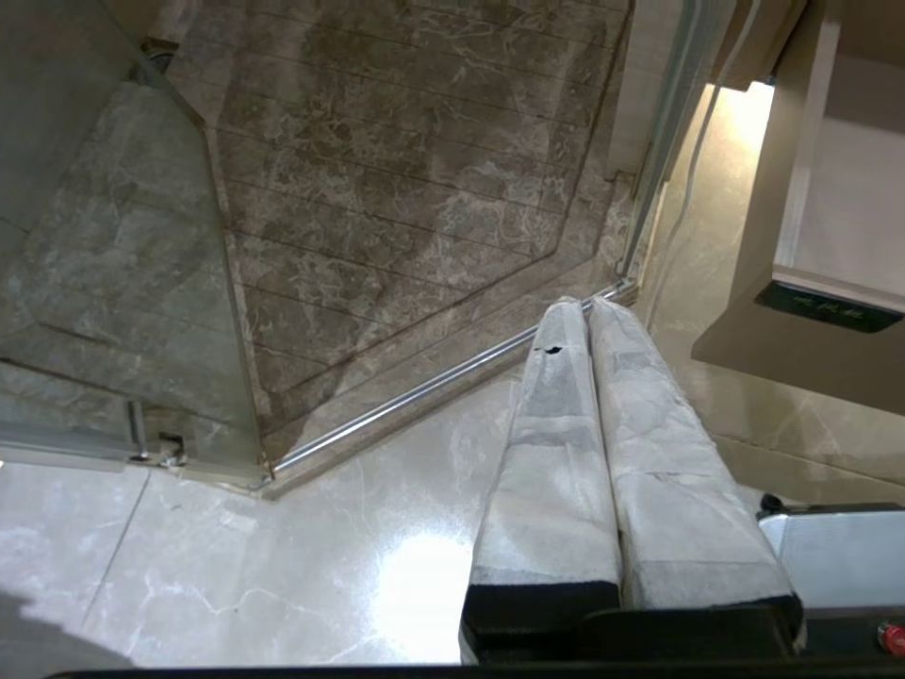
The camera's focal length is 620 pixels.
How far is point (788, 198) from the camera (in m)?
0.520
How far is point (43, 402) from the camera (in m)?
0.452
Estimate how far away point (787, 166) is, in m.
0.546
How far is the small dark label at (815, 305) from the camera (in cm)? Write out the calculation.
Real span ~ 10.1 cm
Edge pixels: (760, 292), (892, 325)
Span in the image = sqrt((892 - 760)**2 + (325 - 292)**2) = 136 px
Distance from the camera = focal length * real span / span in the image = 620 * 10.1 / 136 = 46.0 cm
